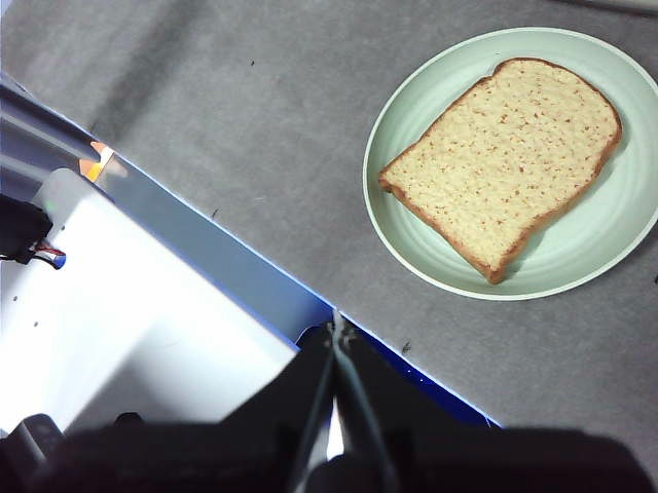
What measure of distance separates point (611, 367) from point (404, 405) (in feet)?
0.829

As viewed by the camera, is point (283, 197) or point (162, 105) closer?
point (283, 197)

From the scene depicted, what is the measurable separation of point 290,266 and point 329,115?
0.138 meters

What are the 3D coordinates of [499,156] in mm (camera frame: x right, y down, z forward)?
(112, -61, 321)

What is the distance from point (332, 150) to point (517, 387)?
233 millimetres

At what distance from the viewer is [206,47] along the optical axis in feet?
1.622

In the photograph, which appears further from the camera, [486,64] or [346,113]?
[346,113]

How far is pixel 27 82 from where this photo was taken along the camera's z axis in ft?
2.017

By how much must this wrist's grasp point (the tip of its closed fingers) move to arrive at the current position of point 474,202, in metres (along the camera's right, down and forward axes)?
(0.094, -0.055, 0.185)

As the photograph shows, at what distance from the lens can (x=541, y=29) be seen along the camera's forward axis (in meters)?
0.331

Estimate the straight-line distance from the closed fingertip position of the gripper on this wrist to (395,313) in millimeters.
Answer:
217

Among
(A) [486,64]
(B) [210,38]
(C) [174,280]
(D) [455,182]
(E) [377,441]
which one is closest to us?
(E) [377,441]

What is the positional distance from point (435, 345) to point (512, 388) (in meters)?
0.056

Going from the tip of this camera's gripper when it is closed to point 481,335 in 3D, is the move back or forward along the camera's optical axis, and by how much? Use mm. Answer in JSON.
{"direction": "forward", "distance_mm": 183}

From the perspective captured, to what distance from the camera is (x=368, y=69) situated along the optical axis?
0.405 meters

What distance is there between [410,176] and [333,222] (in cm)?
7.8

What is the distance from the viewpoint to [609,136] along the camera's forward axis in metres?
0.301

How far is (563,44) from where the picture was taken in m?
0.326

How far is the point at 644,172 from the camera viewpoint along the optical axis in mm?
296

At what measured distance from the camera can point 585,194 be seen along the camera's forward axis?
311mm

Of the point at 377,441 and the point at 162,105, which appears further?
the point at 162,105

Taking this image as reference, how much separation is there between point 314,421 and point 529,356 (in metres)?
0.250

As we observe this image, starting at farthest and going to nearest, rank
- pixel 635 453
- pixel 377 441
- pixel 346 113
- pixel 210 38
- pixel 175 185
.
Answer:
pixel 210 38
pixel 175 185
pixel 346 113
pixel 635 453
pixel 377 441

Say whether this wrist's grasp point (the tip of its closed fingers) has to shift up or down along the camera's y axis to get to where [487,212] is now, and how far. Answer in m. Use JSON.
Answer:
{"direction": "up", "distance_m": 0.048}

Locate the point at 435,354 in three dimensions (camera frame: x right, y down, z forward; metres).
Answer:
(0.069, 0.077, 0.326)

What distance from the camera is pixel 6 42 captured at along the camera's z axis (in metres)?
0.666

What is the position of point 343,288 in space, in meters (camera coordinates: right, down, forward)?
(0.005, 0.034, 0.364)
